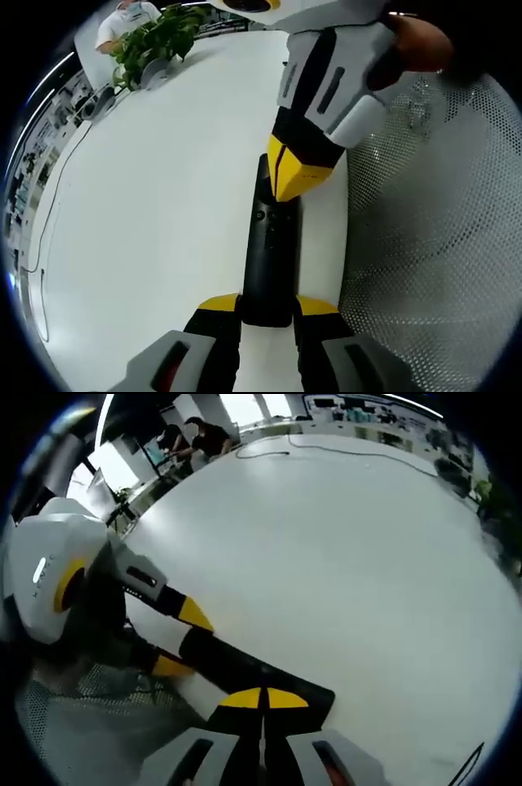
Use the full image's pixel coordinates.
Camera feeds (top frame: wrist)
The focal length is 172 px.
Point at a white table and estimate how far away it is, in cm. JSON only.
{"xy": [163, 204], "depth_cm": 15.8}
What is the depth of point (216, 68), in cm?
31.3
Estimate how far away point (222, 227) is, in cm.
14.8
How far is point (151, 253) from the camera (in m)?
0.14
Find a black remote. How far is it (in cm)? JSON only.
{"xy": [269, 262], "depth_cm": 12.3}
